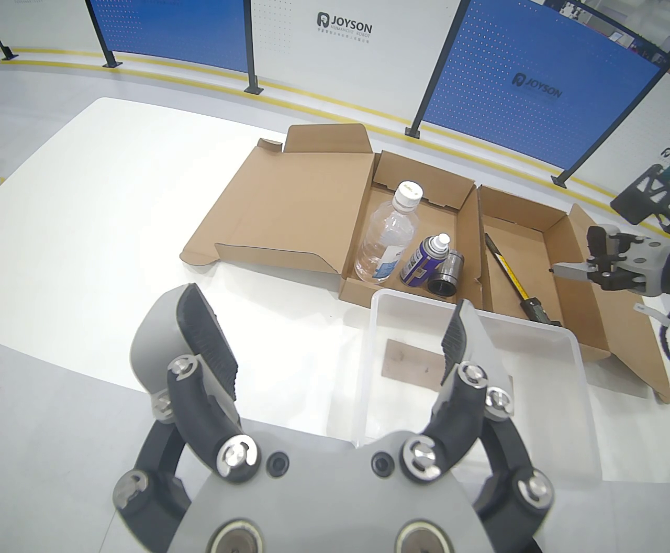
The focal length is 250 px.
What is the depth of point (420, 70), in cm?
183.1
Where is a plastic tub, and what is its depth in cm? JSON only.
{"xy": [552, 417], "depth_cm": 32.9}
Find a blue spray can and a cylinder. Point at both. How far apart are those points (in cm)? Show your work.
Blue spray can: pixel (431, 252), depth ≈ 36.5 cm
Cylinder: pixel (443, 281), depth ≈ 40.9 cm
Offset in the image plane ≈ 5.5 cm
Depth offset = 40.9 − 36.5 = 4.4 cm
Distance = √(offset in the image plane² + depth offset²) = √(5.5² + 4.4²) = 7.0 cm
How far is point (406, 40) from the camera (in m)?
1.69
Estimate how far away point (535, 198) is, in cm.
204.1
